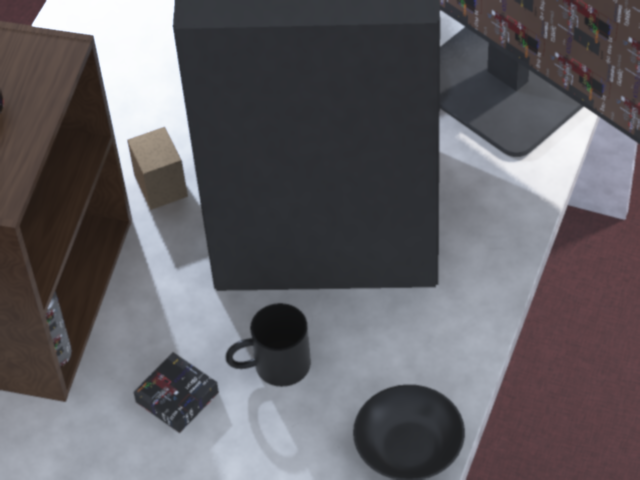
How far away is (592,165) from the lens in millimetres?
3210

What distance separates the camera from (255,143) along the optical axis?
2240mm

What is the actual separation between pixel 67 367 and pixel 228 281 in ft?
0.78

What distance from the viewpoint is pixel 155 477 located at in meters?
2.32

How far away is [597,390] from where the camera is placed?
10.140ft

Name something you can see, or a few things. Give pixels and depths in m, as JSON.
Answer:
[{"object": "mug", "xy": [276, 345], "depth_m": 2.426}, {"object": "bowl", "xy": [409, 432], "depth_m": 2.341}]

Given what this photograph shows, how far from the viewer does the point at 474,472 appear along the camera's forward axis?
301.1cm

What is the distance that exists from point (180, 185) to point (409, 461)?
515 mm

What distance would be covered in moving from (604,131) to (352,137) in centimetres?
100.1

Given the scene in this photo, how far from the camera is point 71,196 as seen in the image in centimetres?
235.1

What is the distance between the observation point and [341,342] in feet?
7.97

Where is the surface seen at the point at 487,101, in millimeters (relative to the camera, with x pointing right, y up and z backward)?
(234, 193, -2645)

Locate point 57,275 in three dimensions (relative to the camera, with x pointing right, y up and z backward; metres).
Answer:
(-0.316, -0.043, -2.280)

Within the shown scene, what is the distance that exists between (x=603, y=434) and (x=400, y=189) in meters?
0.90

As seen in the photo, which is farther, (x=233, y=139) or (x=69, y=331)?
(x=69, y=331)

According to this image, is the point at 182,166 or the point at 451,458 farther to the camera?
the point at 182,166

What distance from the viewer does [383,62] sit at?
6.963ft

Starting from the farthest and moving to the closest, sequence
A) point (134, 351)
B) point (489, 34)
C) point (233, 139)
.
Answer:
1. point (489, 34)
2. point (134, 351)
3. point (233, 139)
